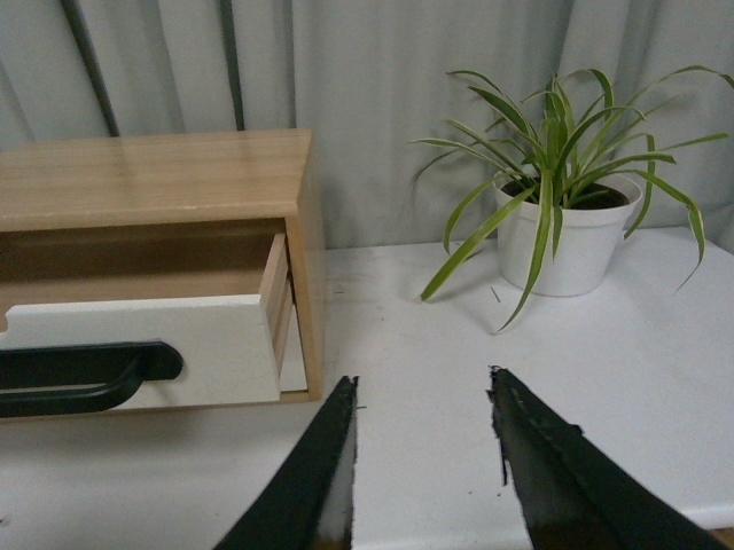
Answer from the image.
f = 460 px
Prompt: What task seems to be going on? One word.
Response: Drawer-manipulation

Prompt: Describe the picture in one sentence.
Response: Two dark gripper fingers reach over a white table holding a wooden cabinet with an open drawer and a potted plant, with a pale curtain behind.

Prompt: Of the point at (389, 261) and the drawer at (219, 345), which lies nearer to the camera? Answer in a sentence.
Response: From the camera's viewpoint, the closer of the point at (389, 261) and the drawer at (219, 345) is the drawer at (219, 345).

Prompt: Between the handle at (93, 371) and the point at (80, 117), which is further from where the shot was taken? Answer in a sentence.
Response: Comparing the handle at (93, 371) and the point at (80, 117), the more distant object is the point at (80, 117).

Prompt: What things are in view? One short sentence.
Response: There is a wooden cabinet with a drawer, a potted plant, a white table, a curtain and two gripper fingers.

